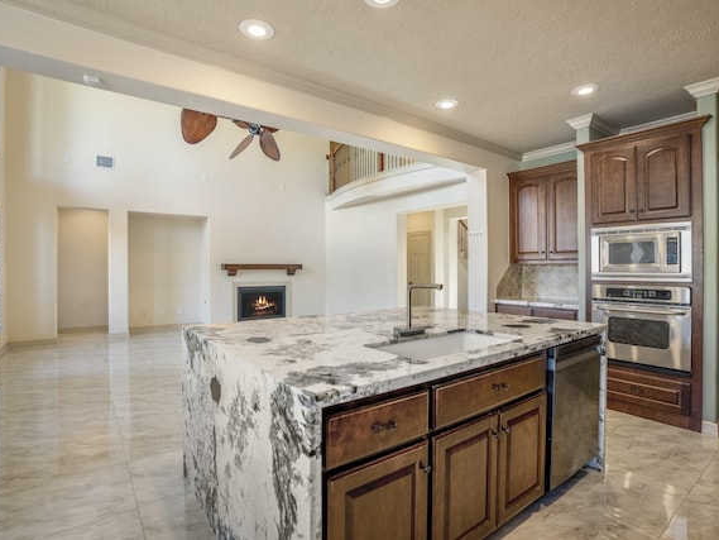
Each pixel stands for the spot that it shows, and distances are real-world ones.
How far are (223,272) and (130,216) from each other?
199 cm

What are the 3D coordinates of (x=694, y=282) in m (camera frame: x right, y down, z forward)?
(2.53, 0.10, 2.90)

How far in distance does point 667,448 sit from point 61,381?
5.53 metres

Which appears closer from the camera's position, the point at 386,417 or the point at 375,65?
the point at 386,417

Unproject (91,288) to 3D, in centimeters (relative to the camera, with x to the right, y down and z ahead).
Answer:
(-515, 37, 792)

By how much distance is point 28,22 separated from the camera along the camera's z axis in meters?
2.12

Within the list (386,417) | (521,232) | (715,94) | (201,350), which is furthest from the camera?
(521,232)

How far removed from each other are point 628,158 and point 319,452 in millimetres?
3499

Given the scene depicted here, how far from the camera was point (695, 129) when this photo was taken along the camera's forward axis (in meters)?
2.88

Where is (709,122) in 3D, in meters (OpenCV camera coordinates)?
(2.59, -1.09, 2.83)

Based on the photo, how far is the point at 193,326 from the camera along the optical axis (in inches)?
87.4

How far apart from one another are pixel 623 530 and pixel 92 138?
8.44 metres

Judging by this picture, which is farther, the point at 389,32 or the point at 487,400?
the point at 389,32

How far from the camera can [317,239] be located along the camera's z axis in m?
9.25

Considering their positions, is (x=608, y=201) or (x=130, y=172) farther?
(x=130, y=172)

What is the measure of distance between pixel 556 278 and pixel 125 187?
7.13 metres

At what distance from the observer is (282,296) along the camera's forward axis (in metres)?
8.88

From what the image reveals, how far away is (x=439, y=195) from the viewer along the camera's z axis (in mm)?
6286

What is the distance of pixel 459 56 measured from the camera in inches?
102

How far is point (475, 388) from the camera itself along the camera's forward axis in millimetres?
1572

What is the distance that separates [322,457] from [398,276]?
6229 mm

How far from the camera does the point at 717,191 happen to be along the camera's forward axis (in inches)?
111

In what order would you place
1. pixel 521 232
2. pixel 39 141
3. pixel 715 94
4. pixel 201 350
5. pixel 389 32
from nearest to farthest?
pixel 201 350 → pixel 389 32 → pixel 715 94 → pixel 521 232 → pixel 39 141
